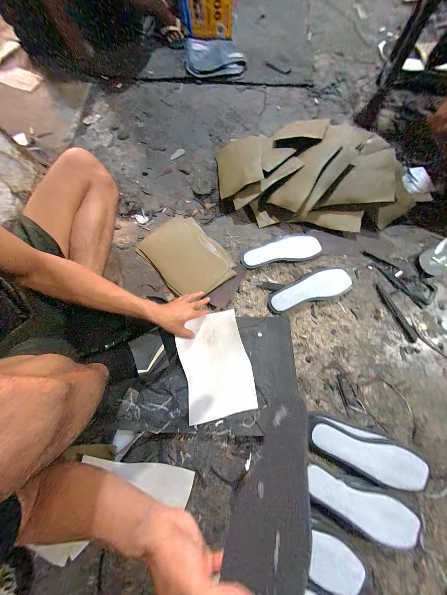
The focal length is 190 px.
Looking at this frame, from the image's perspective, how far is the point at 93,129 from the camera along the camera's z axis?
2.855 ft

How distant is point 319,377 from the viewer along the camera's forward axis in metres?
0.510

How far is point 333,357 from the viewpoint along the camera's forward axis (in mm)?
521

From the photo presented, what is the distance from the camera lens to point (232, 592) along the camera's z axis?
0.623ft

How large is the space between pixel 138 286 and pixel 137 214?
322 millimetres

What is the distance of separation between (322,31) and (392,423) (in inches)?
77.90

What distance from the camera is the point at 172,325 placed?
1.513 feet

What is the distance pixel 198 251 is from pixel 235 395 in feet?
1.434

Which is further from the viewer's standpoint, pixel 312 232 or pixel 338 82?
pixel 338 82

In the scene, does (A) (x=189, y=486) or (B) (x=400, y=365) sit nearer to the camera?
(A) (x=189, y=486)

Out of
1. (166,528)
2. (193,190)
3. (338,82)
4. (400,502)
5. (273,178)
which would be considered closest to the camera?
(166,528)

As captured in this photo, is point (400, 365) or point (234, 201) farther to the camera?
point (234, 201)

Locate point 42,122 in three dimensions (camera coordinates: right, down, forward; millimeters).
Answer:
(-970, -938, 1020)

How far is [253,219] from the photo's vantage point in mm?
704

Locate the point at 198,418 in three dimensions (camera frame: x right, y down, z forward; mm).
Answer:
(-61, 302, 474)

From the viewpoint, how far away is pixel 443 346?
50.7 centimetres

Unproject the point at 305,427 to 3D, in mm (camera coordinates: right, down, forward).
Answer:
(193, 306, 450)

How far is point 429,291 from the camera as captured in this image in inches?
21.62

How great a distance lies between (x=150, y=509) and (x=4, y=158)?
1035 millimetres

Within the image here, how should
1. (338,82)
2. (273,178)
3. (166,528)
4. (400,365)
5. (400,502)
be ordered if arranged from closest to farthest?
(166,528) < (400,502) < (400,365) < (273,178) < (338,82)

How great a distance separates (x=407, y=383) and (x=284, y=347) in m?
0.314

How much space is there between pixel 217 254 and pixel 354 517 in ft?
2.272

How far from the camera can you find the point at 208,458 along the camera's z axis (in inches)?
18.32
